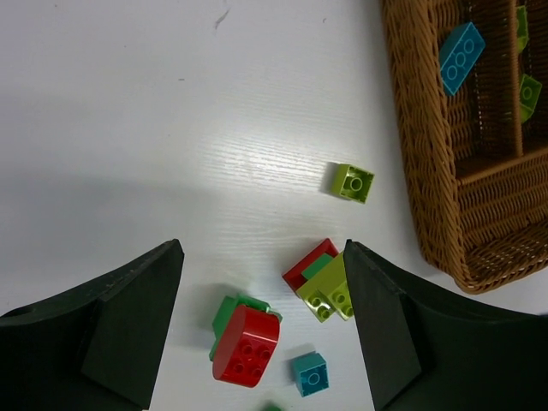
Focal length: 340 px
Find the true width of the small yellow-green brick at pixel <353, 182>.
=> 3.7 cm or so.
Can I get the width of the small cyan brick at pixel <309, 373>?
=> Around 3.6 cm across.
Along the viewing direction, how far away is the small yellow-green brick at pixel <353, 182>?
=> Estimated at 33.6 cm.
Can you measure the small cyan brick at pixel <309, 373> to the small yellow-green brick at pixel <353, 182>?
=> Just about 20.4 cm.
